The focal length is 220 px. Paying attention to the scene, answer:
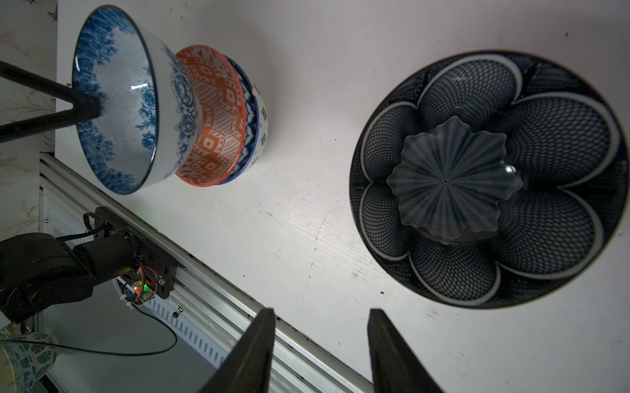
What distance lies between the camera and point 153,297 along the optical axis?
352 mm

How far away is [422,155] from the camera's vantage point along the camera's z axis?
0.146m

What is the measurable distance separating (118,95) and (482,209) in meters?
0.287

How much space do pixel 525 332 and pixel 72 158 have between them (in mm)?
680

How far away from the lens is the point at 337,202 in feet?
0.778

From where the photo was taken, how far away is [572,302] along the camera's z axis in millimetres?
180

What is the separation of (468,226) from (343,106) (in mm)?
147

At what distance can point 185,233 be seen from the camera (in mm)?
323

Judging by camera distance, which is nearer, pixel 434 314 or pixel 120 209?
pixel 434 314

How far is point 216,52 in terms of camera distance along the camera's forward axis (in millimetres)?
193

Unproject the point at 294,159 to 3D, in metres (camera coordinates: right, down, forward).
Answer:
(-0.024, -0.037, 0.247)

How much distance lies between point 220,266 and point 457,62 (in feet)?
1.063

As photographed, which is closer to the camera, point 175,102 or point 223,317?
point 175,102

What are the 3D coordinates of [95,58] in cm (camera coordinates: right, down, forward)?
(-17.0, -9.8, 17.0)

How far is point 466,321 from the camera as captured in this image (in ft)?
0.685

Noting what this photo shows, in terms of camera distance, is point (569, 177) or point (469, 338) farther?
point (469, 338)

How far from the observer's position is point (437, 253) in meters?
0.138

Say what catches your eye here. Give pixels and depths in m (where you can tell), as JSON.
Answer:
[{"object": "blue-and-white bowl", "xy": [260, 116], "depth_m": 0.201}, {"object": "dark navy petal bowl", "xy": [545, 136], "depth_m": 0.111}, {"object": "orange geometric bowl", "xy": [211, 112]}, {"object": "blue-white floral bowl", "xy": [115, 98], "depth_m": 0.185}]
